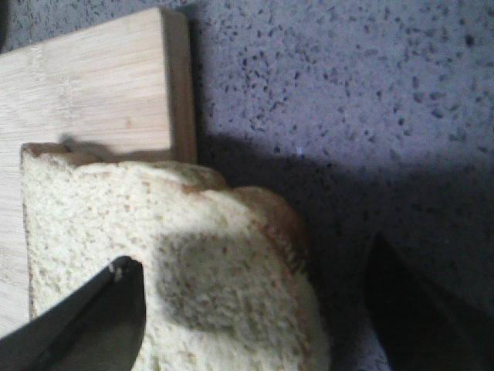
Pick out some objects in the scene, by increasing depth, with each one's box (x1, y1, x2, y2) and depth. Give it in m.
- bread slice: [21, 144, 329, 371]; 0.122 m
- wooden cutting board: [0, 9, 196, 336]; 0.161 m

